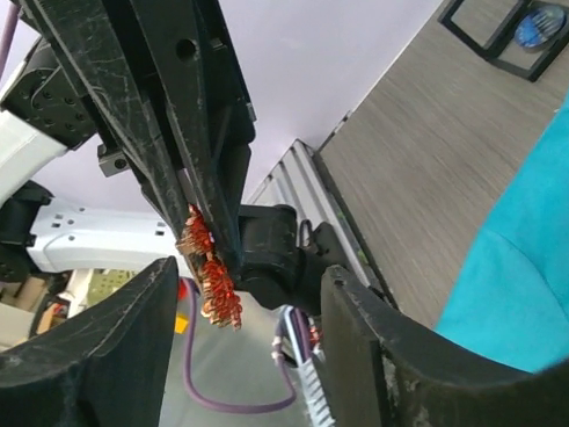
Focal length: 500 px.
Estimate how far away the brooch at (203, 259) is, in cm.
17.4
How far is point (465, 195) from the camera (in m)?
0.470
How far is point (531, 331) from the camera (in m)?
0.358
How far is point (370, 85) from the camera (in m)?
0.709
